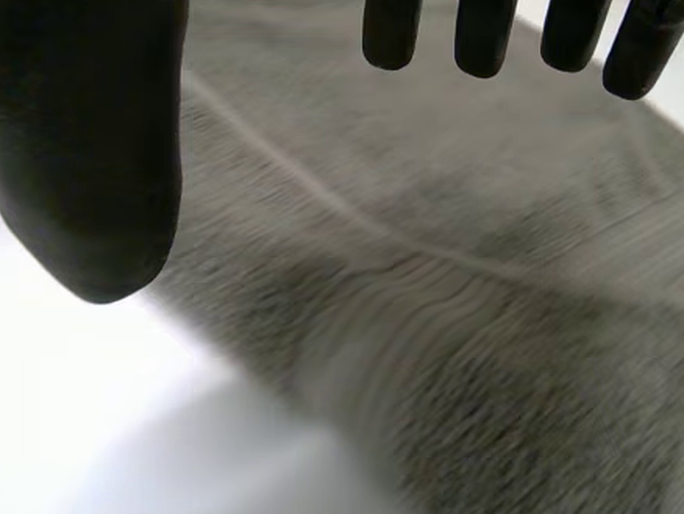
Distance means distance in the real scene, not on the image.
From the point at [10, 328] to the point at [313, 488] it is 0.135 m.
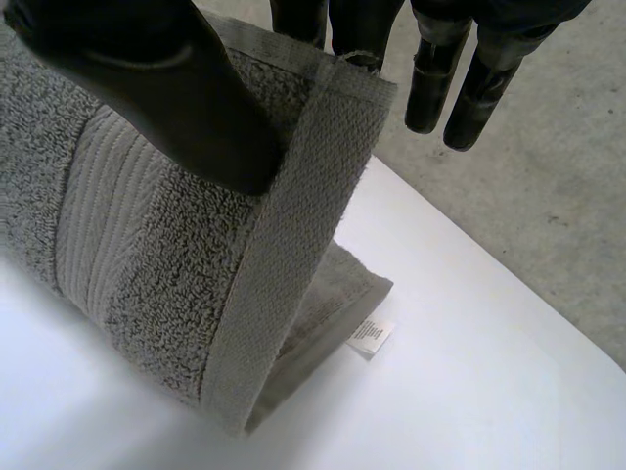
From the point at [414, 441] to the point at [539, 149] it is 0.492 m.
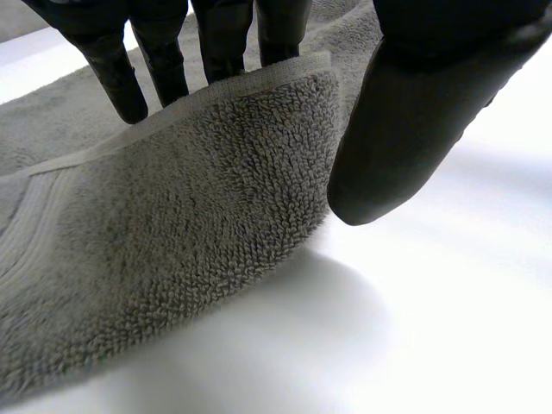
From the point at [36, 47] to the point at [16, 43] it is 0.058 m.
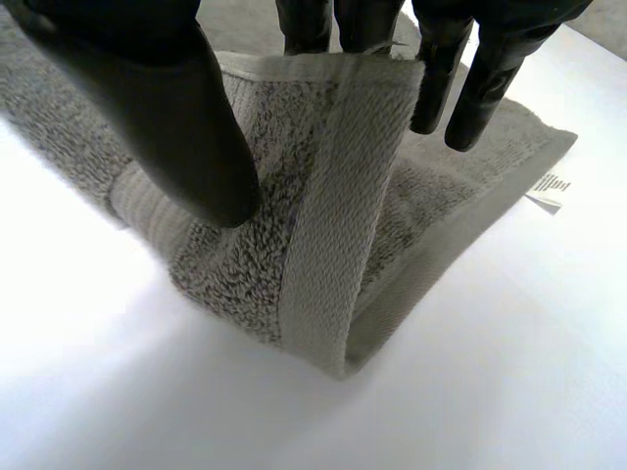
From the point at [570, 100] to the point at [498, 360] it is 0.347 m.
